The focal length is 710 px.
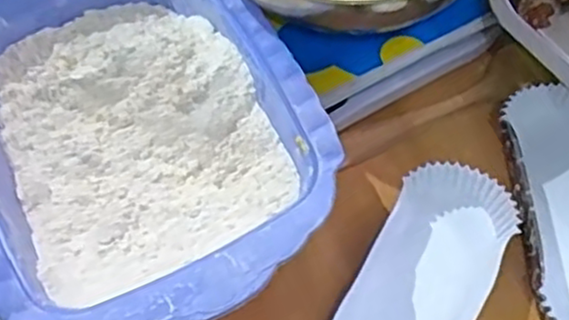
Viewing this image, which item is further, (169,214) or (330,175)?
(169,214)

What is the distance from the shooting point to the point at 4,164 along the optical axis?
39.8 cm

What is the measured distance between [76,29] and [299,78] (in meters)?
0.171

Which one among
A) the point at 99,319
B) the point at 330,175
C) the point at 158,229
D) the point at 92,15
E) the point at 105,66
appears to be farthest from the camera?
the point at 92,15

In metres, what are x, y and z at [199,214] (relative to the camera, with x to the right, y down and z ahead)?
(-0.044, 0.028, 0.377)

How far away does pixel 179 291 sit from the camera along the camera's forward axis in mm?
309

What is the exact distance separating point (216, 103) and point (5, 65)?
14.5 centimetres

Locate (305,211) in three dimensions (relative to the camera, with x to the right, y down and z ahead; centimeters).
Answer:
(1.0, 2.3, 32.6)

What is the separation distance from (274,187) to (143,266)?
77mm

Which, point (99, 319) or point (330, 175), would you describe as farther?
point (330, 175)

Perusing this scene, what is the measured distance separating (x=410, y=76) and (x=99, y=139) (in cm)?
18.5

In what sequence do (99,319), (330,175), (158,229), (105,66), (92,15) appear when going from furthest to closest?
(92,15) → (105,66) → (158,229) → (330,175) → (99,319)

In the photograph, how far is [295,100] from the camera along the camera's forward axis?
36.5 cm

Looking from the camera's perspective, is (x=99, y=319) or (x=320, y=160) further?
(x=320, y=160)

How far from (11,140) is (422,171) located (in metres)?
0.232

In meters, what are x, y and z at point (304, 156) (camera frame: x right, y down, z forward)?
(0.010, -0.002, 0.355)

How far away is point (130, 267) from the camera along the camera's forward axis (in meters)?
0.358

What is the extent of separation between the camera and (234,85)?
0.397 meters

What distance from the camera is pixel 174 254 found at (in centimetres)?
36.2

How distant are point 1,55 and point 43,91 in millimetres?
47

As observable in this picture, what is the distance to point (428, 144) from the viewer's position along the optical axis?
0.429 m

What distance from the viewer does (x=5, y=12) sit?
0.431 m

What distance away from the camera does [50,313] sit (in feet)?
1.019
